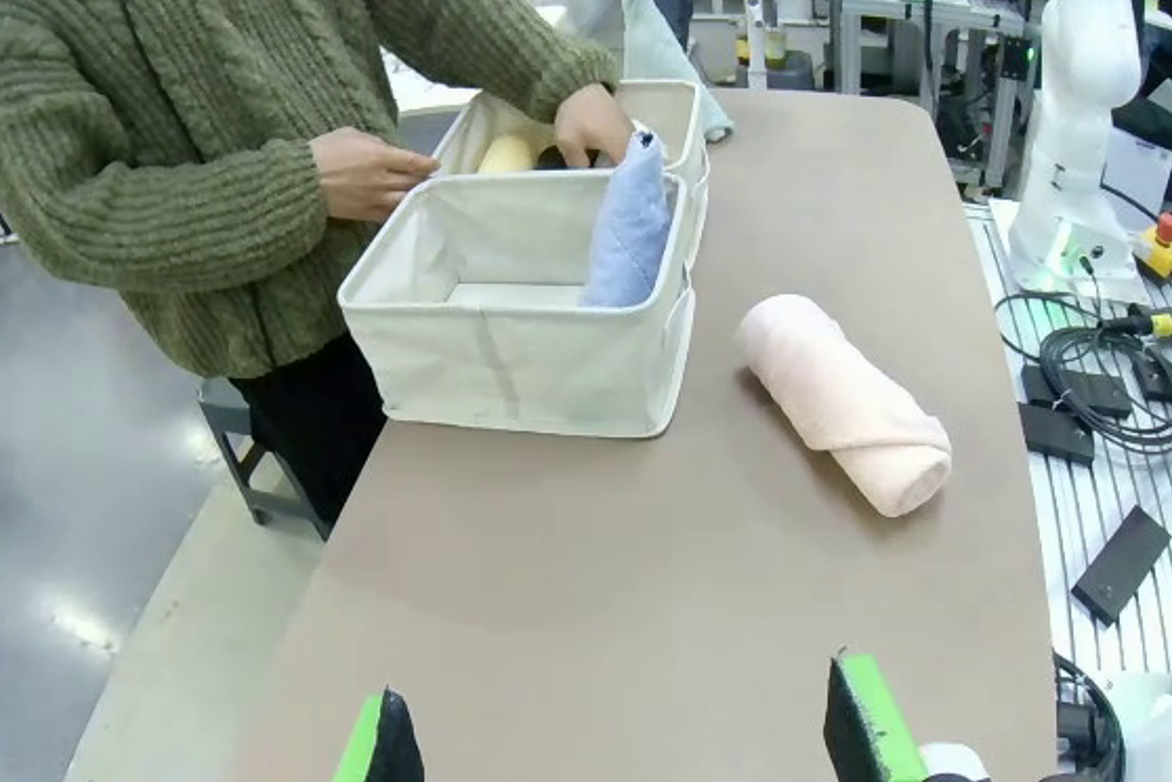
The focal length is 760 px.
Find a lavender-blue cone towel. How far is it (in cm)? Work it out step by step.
Position in the image: (629, 225)
Opposite edges: (599, 212), (668, 232)
Size in pixels = √((668 − 599)² + (232 − 212)²) = 72 px
Actual size ≈ 6.2 cm
Distance = focal length × actual size / size in pixels = 760 × 6.2 / 72 = 65.4 cm
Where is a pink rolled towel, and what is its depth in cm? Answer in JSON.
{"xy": [849, 394], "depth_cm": 55.3}
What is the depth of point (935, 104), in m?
2.235
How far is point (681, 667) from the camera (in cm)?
52.3
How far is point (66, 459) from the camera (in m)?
2.177
